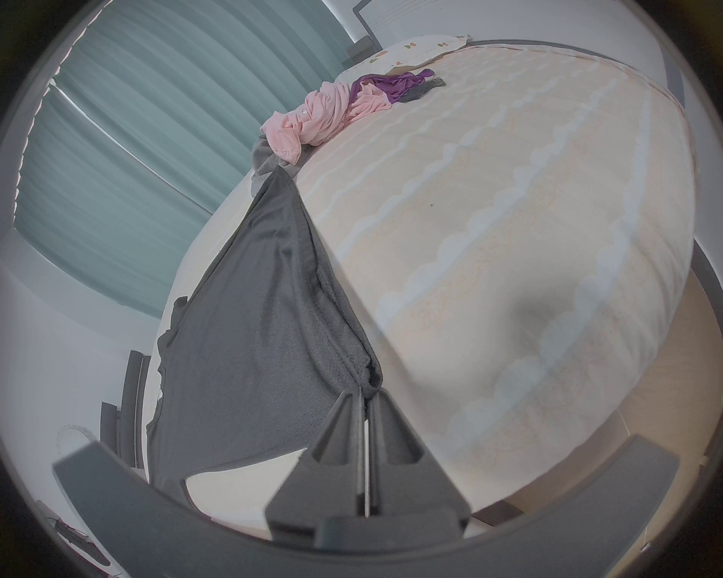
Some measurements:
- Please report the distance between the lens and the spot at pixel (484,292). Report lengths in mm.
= 94
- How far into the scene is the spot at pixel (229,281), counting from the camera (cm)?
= 27.8
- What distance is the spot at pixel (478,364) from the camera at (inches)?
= 3.2
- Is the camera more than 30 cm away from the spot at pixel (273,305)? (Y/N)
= N
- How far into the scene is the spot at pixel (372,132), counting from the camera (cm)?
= 26.8
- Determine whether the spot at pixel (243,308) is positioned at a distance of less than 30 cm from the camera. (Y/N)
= Y
